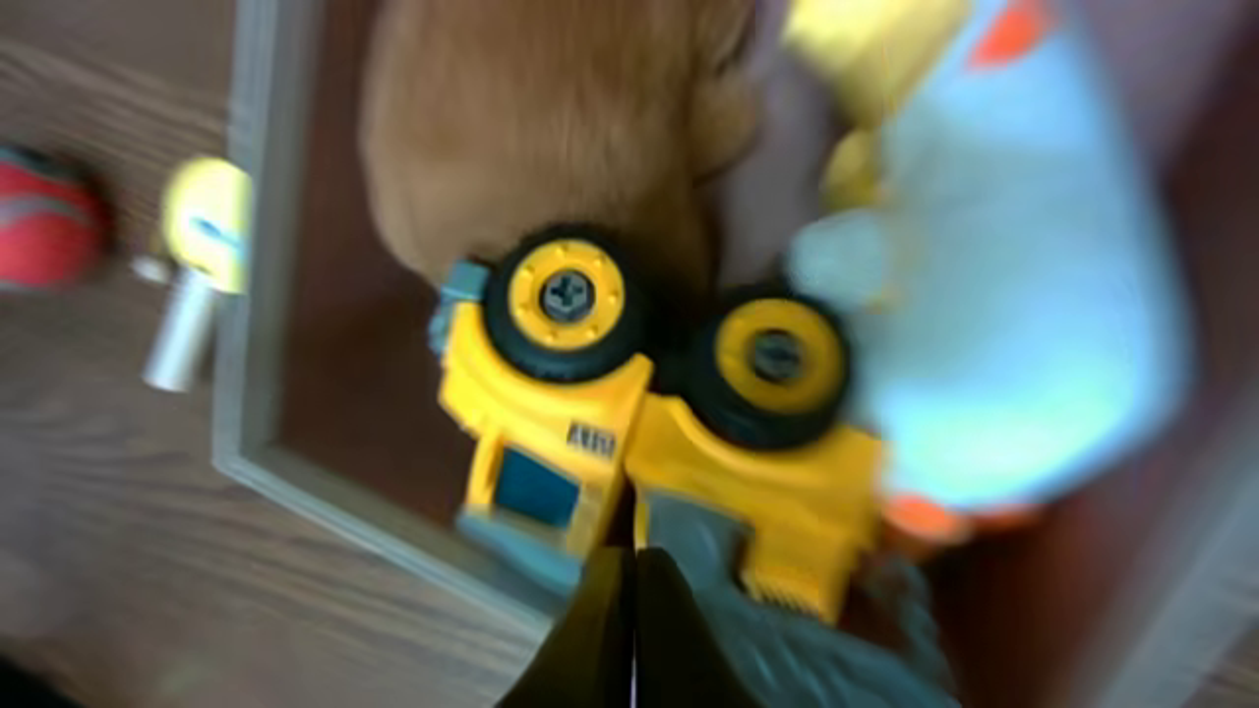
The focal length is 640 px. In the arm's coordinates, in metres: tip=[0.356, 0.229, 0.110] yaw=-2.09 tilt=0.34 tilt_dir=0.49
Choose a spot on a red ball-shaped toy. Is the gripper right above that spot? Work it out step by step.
Red ball-shaped toy: at (50, 207)
Going straight down, the gripper lands at: (667, 498)
Offset right in the image: about -0.263 m
Offset up in the image: about 0.049 m
Image right, in the arm's axes = (cos(yaw), sin(yaw)) = (cos(-2.09), sin(-2.09)) = (-0.496, -0.868)
Image up, in the arm's axes = (-sin(yaw), cos(yaw)) = (0.868, -0.496)
Move = offset right * image right + offset up * image up = -0.263 * (-0.496, -0.868) + 0.049 * (0.868, -0.496) = (0.173, 0.204) m
New position = tip + move = (0.356, 0.229) + (0.173, 0.204) = (0.529, 0.433) m
Length of the move = sqrt(0.173^2 + 0.204^2) = 0.267 m
Lined up (within 0.02 m)? 0.267 >= 0.02, so no
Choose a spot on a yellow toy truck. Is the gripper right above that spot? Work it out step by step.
Yellow toy truck: at (722, 439)
Going straight down, the gripper lands at: (667, 498)
Offset right in the image: about 0.010 m
Offset up in the image: about 0.011 m
Image right, in the arm's axes = (cos(yaw), sin(yaw)) = (cos(-2.09), sin(-2.09)) = (-0.496, -0.868)
Image up, in the arm's axes = (-sin(yaw), cos(yaw)) = (0.868, -0.496)
Move = offset right * image right + offset up * image up = 0.010 * (-0.496, -0.868) + 0.011 * (0.868, -0.496) = (0.005, -0.014) m
New position = tip + move = (0.356, 0.229) + (0.005, -0.014) = (0.361, 0.215) m
Length of the move = sqrt(0.005^2 + (-0.014)^2) = 0.015 m
Lined up (within 0.02 m)? 0.015 < 0.02, so yes
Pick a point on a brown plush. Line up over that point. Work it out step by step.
Brown plush: at (557, 109)
Going straight down, the gripper lands at: (667, 498)
Offset right in the image: about -0.031 m
Offset up in the image: about 0.074 m
Image right, in the arm's axes = (cos(yaw), sin(yaw)) = (cos(-2.09), sin(-2.09)) = (-0.496, -0.868)
Image up, in the arm's axes = (-sin(yaw), cos(yaw)) = (0.868, -0.496)
Move = offset right * image right + offset up * image up = -0.031 * (-0.496, -0.868) + 0.074 * (0.868, -0.496) = (0.080, -0.010) m
New position = tip + move = (0.356, 0.229) + (0.080, -0.010) = (0.436, 0.219) m
Length of the move = sqrt(0.080^2 + (-0.010)^2) = 0.081 m
Lined up already (within 0.02 m)? 0.081 >= 0.02, so no
